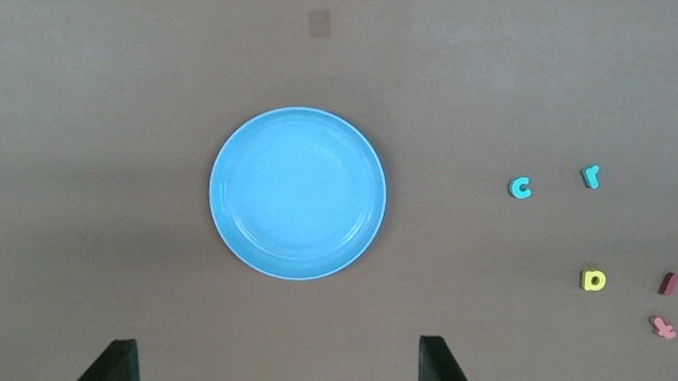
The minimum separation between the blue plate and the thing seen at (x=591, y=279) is 25.4 cm.
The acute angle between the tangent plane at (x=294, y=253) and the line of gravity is 68°.
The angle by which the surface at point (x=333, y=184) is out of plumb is 88°.
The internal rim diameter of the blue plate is 17.7 cm.
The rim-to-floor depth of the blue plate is 1.9 cm.
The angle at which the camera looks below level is 78°.
